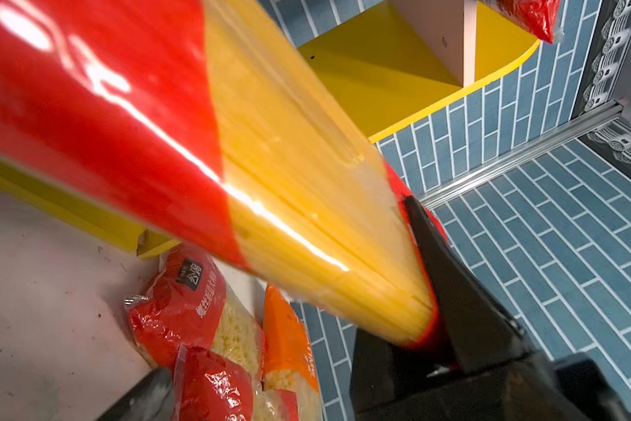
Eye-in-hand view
[request] If the end effector travels 9 cm straight along where it's pointed, does it stop short of the red spaghetti pack located at 231,420?
[reply] Yes
[request] How big is the sideways gap from the hand to the red spaghetti pack located at 231,420, and which way?
[reply] 9.7 cm to the left
[request] Homework: in the wrist camera image, how far above or below the gripper axis is the red spaghetti pack located at 231,420?
[reply] 24.1 cm down
